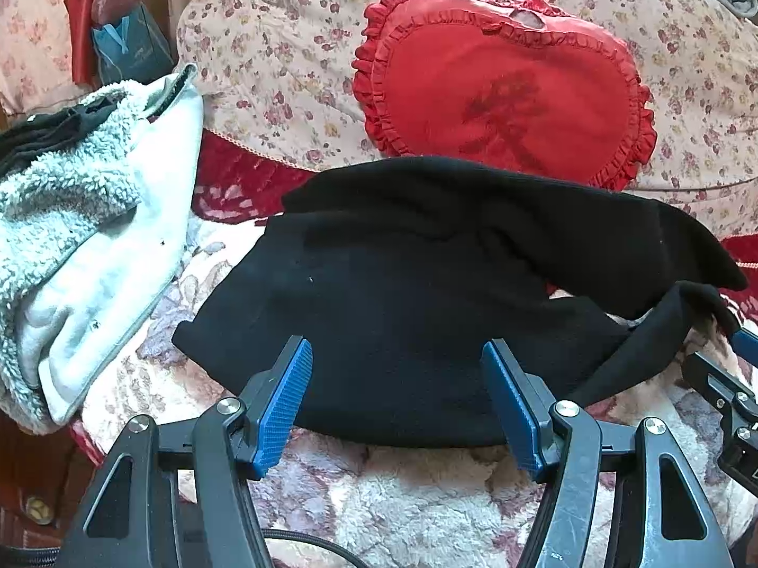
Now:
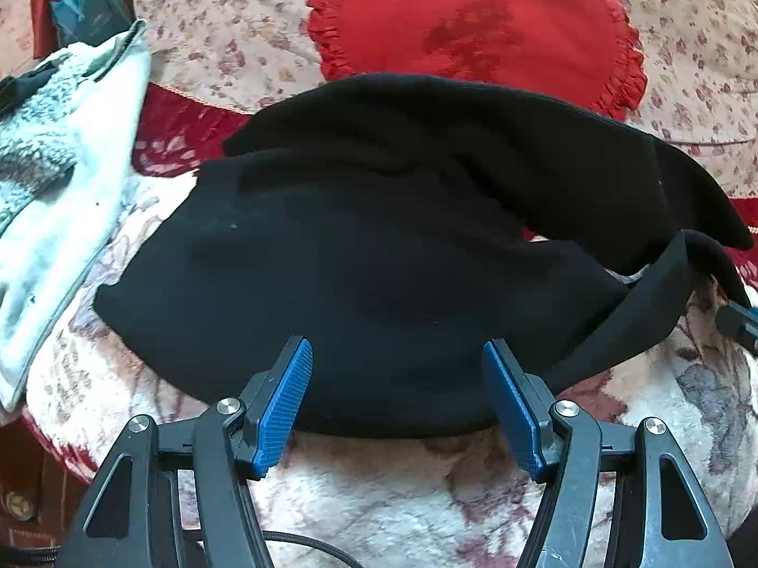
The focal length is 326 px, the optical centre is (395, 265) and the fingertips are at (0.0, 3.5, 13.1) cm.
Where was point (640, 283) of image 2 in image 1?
[641, 326]
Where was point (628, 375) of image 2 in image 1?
[630, 402]
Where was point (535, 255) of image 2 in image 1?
[554, 311]
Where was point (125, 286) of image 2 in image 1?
[200, 323]
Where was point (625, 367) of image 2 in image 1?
[628, 395]
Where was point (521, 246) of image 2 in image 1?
[543, 304]
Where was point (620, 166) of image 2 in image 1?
[627, 232]
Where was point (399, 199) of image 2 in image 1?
[445, 262]
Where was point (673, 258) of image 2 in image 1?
[669, 305]
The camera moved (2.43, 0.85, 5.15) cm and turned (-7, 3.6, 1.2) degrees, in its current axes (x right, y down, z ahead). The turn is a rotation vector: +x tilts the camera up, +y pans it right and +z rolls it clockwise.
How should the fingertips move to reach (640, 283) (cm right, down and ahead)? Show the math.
In image 1: (641, 326)
Lens distortion: too large to triangulate
Depth by eye ≈ 14.6 cm
Right of the camera ≈ 13.9 cm
Down from the camera ≈ 1.0 cm
Offset = (right, down, depth) - fingertips = (13.9, 1.0, 14.6) - (0.0, 3.5, 13.1) = (13.9, -2.5, 1.5) cm
Between the fingers? no
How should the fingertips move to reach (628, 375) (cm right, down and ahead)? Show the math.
In image 1: (630, 402)
Lens distortion: too large to triangulate
Depth by eye ≈ 16.8 cm
Right of the camera ≈ 15.5 cm
Down from the camera ≈ 7.4 cm
Offset = (right, down, depth) - fingertips = (15.5, 7.4, 16.8) - (0.0, 3.5, 13.1) = (15.5, 3.9, 3.7) cm
Between the fingers? no
